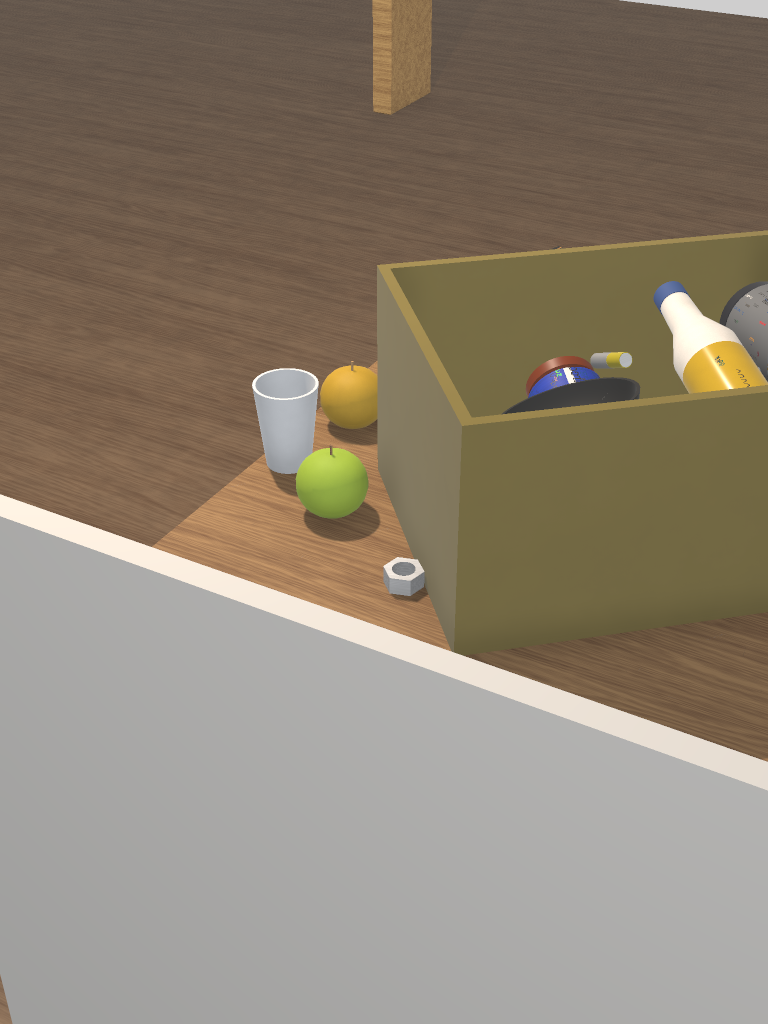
(1) Depth reading at the cup at [286, 416] (centimeters)?
Solution: 130 cm
(2) Please determine how far apart the cup at [286, 416] and point [398, 478] are. [centimeters]
Solution: 13 cm
(3) Depth estimate for point [742, 248], please. [centimeters]
Solution: 129 cm
(4) How far away does point [692, 491] sit from the point where this was shot (centimeters)?
Solution: 106 cm
(5) How far back from the lens is point [398, 478] (centimeters)?
Solution: 125 cm
(6) Checking: how far is point [741, 46] from my camera right now (centimeters)?
Solution: 496 cm
(7) The battery at [611, 360] is less than 49 cm from camera, true? Reply YES or NO.
Solution: NO
(8) Let me know the depth of the nut at [403, 576]. [centimeters]
Solution: 117 cm
